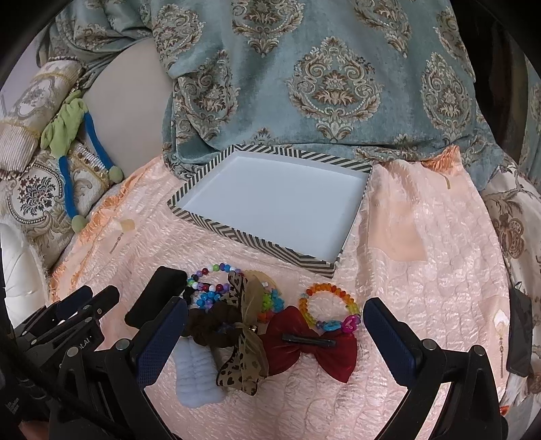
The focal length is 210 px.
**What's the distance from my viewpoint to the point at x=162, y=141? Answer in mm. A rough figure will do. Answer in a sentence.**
Seen from the camera, the point at x=162, y=141 lies at a depth of 476 mm.

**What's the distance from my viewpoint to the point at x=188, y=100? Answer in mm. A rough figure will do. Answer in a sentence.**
Seen from the camera, the point at x=188, y=100 lies at a depth of 392 mm.

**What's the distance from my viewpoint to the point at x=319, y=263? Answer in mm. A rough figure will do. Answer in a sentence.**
Seen from the camera, the point at x=319, y=263 lies at a depth of 237 mm.

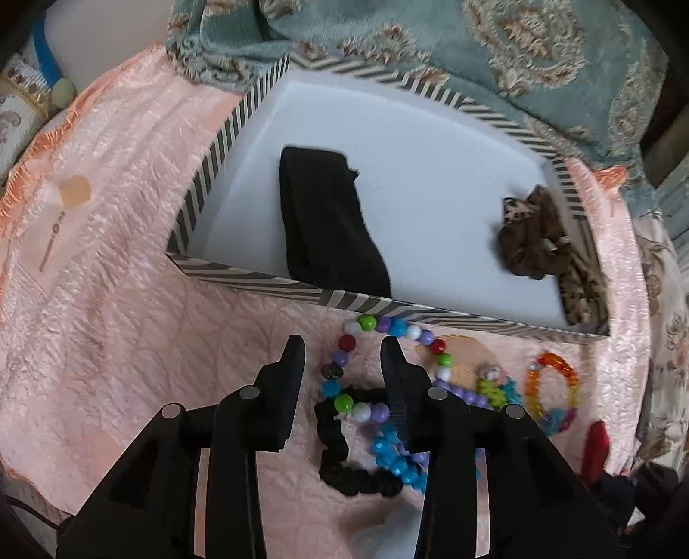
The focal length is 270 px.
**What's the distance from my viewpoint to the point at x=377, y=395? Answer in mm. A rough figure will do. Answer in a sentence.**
Seen from the camera, the point at x=377, y=395 lies at a depth of 125 mm.

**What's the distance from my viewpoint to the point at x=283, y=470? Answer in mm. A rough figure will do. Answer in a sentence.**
Seen from the camera, the point at x=283, y=470 lies at a depth of 109 mm.

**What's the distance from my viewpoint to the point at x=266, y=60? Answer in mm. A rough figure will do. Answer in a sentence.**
Seen from the camera, the point at x=266, y=60 lies at a depth of 222 mm.

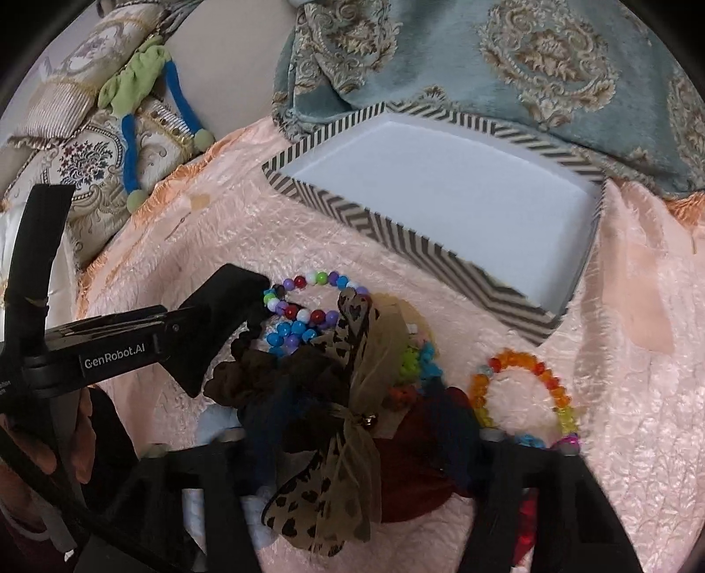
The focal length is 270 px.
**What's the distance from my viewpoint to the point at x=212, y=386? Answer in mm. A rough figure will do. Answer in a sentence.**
Seen from the camera, the point at x=212, y=386 lies at a depth of 133 mm.

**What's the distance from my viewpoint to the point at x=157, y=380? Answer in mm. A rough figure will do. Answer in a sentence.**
Seen from the camera, the point at x=157, y=380 lies at a depth of 182 mm.

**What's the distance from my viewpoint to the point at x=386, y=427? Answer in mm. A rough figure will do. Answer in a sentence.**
Seen from the camera, the point at x=386, y=427 lies at a depth of 132 mm.

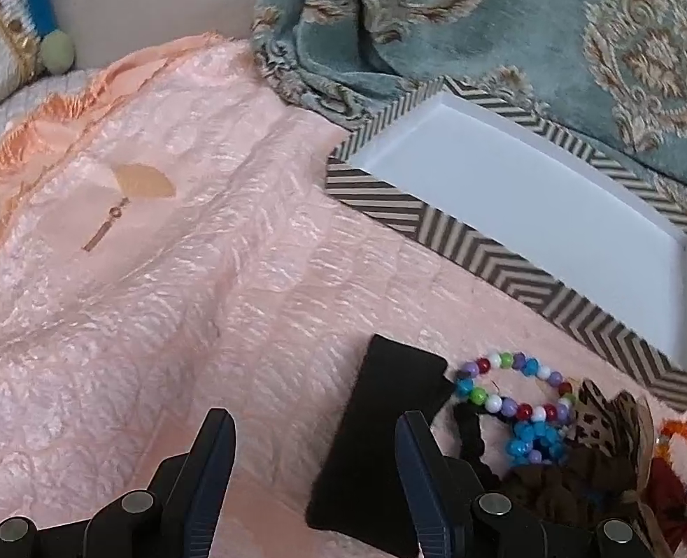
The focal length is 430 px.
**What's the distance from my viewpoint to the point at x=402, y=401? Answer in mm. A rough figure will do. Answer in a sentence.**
Seen from the camera, the point at x=402, y=401 lies at a depth of 191 mm.

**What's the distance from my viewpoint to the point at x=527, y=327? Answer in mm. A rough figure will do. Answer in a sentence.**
Seen from the camera, the point at x=527, y=327 lies at a depth of 269 mm.

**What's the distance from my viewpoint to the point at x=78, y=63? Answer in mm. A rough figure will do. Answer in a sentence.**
Seen from the camera, the point at x=78, y=63 lies at a depth of 560 mm.

